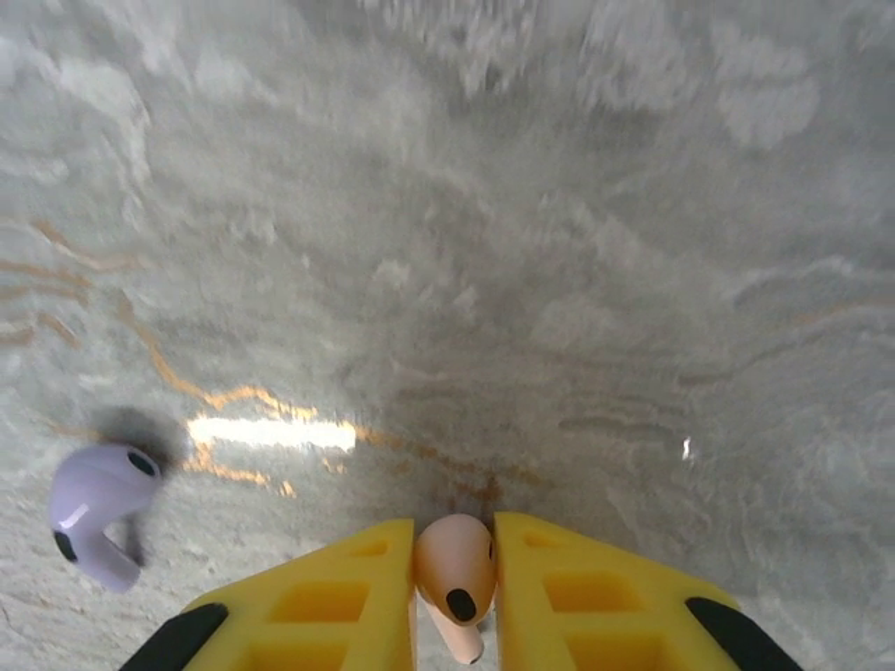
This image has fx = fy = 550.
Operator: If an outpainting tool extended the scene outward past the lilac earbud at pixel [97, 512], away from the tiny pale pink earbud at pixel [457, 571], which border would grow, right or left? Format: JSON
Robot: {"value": "left"}
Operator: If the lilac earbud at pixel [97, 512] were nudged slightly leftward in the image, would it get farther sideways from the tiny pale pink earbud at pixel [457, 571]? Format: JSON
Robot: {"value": "yes"}
